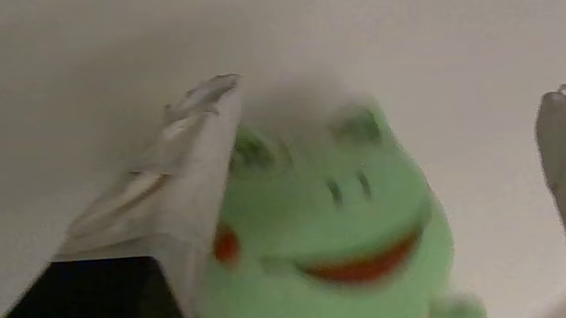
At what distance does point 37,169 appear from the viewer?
36.3 cm

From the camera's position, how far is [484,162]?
37.6 cm

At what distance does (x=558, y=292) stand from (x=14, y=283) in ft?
1.198

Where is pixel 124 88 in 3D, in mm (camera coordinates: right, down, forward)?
(-111, -51, 376)

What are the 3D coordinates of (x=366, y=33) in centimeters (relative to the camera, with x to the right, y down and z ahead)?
(6.4, -9.6, 38.2)

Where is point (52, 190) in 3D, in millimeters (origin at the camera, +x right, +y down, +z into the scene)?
(-151, 20, 359)

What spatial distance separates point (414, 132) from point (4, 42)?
11.71 inches

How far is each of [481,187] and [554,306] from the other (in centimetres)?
9.9

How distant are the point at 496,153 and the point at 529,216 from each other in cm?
5.3

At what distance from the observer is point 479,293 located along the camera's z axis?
1.157 ft

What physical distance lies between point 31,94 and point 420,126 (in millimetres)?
279

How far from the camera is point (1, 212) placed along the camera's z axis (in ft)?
1.157

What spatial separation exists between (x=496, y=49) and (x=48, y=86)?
1.107 feet

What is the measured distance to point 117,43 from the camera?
375 millimetres

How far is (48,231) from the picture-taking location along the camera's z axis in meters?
0.350

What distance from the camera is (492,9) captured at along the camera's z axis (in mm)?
396

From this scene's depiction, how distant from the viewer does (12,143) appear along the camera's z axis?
1.205 ft

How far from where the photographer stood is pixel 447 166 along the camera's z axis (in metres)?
0.372
